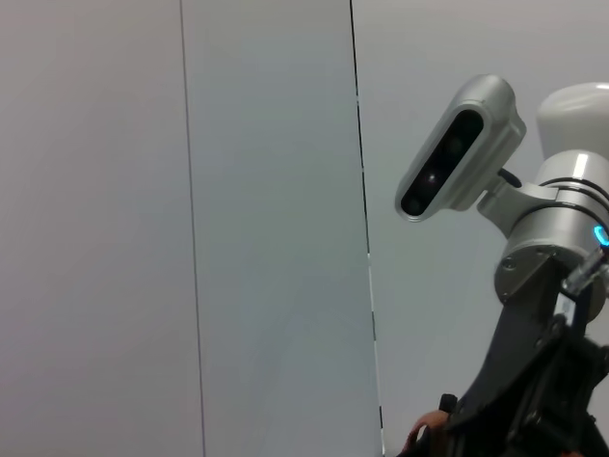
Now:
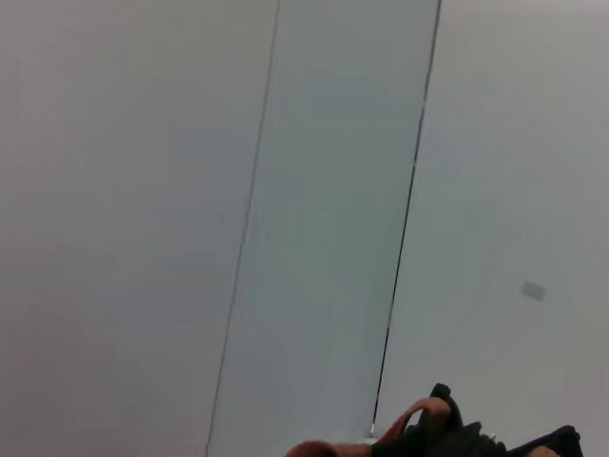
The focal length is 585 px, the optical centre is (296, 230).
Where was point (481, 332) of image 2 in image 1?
[465, 326]
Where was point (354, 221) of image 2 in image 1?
[313, 247]
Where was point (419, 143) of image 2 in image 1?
[361, 155]
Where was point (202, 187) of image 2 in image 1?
[144, 254]
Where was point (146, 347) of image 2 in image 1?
[121, 432]
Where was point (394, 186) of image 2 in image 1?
[346, 203]
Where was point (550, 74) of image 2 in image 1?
[469, 62]
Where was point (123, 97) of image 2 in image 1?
[38, 185]
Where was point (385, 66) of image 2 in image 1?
[308, 90]
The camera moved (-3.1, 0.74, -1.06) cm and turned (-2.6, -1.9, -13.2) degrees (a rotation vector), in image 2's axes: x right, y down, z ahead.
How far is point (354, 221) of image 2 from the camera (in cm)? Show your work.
In image 1: (313, 247)
Lens distortion: small
Corrected for the turn = (313, 247) rotated by (2.6, 1.9, 13.2) degrees = (331, 226)
Parallax in x = 331 - 354 = -23 px
Pixels from centre = 331 - 296 = 35 px
Depth = (focal length · move right - pixels from centre · move ahead) / parallax = (585 · (-3.1) - 35 · (-1.06)) / (-23) = (-1813.5 - (-37.1)) / (-23) = -1776.4 / (-23) = 77.2 cm
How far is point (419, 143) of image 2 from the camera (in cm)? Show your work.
In image 1: (361, 155)
Lens distortion: small
Corrected for the turn = (361, 155) rotated by (2.6, 1.9, 13.2) degrees = (400, 147)
Parallax in x = 400 - 419 = -19 px
Pixels from centre = 400 - 296 = 104 px
Depth = (focal length · move right - pixels from centre · move ahead) / parallax = (585 · (-3.1) - 104 · (-1.06)) / (-19) = (-1813.5 - (-110.24)) / (-19) = -1703.26 / (-19) = 89.6 cm
